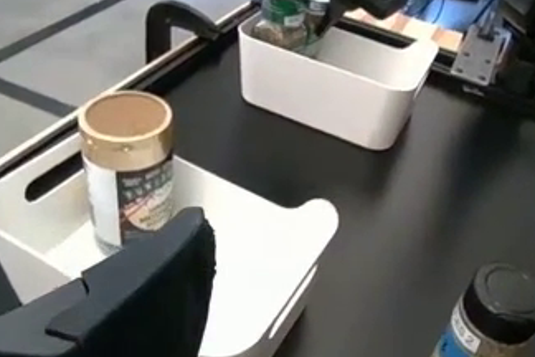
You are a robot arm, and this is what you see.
To correct an aim that landed on the dark-lidded jar at 499,309 when the tan-capped spice jar at 126,119 was the target, which way in the image should it move, right or left? -> left
If this photo were printed on thin paper and viewed through the back against a light, would the tan-capped spice jar at 126,119 appear to the left or right of the dark-lidded jar at 499,309? -> right
